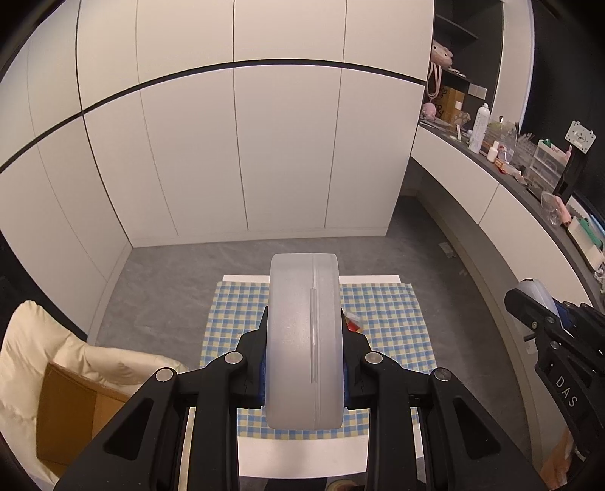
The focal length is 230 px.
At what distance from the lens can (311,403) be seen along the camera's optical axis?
0.071 metres

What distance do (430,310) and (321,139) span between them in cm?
106.1

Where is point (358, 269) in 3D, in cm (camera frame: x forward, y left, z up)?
(131.6, -33.2, -7.2)

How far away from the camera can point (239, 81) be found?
0.769 m

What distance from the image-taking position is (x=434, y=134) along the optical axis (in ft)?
2.782

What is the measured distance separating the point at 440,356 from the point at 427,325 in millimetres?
190

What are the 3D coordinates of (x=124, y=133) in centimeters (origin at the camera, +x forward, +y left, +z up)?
(81.0, 91.0, 63.2)

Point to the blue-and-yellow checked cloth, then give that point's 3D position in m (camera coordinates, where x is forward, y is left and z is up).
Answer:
(385, 332), at (0.560, -0.221, -0.201)

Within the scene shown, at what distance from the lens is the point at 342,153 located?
1.079 meters

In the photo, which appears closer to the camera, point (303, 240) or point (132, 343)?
point (132, 343)

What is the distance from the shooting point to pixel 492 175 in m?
0.571

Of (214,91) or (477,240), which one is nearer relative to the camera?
(214,91)

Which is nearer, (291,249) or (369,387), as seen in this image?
(369,387)

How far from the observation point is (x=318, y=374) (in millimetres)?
75

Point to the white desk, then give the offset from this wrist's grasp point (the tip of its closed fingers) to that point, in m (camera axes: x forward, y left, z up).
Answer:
[302,453], offset (0.222, -0.003, -0.373)

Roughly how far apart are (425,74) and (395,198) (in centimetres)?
77.4

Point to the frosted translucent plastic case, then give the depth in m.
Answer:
(304, 340), 0.078 m

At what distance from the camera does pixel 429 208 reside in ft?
5.830

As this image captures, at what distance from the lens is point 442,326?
1047 mm

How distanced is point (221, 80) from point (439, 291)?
159.3 cm
